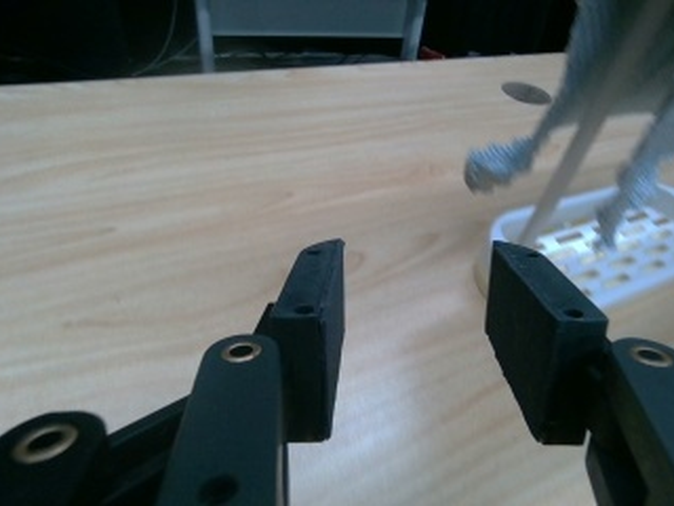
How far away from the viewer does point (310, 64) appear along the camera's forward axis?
1899 millimetres

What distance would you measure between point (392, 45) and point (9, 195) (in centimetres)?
204.7

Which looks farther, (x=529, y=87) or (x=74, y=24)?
(x=74, y=24)

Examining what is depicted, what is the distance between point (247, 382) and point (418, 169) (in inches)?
10.78

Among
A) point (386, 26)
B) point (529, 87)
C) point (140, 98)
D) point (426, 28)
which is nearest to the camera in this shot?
point (140, 98)

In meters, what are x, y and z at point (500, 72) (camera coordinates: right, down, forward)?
(0.171, -0.189, 0.465)

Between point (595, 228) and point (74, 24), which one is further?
point (74, 24)

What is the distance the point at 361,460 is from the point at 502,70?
17.12 inches

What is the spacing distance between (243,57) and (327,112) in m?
1.72

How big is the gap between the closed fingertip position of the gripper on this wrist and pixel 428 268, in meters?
0.14

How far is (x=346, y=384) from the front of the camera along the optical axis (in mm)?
193

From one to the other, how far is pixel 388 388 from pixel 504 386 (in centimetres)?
5.2

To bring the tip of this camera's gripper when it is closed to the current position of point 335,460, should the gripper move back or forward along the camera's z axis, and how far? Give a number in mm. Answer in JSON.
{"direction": "forward", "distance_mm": 58}

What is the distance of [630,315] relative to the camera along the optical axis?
233 mm

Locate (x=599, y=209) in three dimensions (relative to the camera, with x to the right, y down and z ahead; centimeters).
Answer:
(16.5, -2.7, 27.5)

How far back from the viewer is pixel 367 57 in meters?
2.03

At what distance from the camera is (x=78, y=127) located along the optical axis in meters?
0.32

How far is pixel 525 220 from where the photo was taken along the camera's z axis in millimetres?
242

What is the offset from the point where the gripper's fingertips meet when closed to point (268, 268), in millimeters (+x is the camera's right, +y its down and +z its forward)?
(-53, 0, 125)

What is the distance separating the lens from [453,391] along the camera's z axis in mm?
194

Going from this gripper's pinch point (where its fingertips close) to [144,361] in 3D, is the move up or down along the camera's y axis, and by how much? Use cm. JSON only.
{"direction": "down", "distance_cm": 3.7}

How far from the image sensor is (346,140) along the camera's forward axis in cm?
33.5

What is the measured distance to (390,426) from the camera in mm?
181

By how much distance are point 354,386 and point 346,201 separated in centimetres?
12.7

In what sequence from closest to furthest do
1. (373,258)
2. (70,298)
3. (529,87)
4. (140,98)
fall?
(70,298) → (373,258) → (140,98) → (529,87)

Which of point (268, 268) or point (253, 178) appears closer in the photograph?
point (268, 268)

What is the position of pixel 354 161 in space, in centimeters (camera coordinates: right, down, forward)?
(1.3, -6.3, 31.6)
